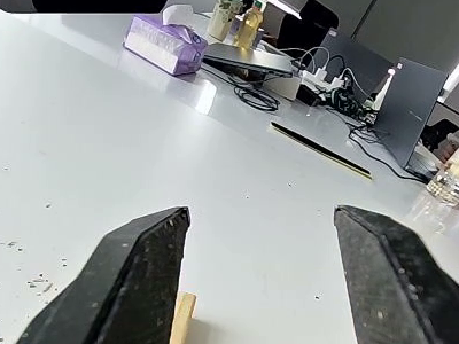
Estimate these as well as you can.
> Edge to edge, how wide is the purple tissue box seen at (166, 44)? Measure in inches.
I'd say 2.9 inches.
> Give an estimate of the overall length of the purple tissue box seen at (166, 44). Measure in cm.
I'd guess 12.9 centimeters.
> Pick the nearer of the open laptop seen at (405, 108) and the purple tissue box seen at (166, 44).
Closer: the purple tissue box
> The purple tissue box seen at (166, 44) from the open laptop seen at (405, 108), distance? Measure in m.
Approximately 0.654 meters.
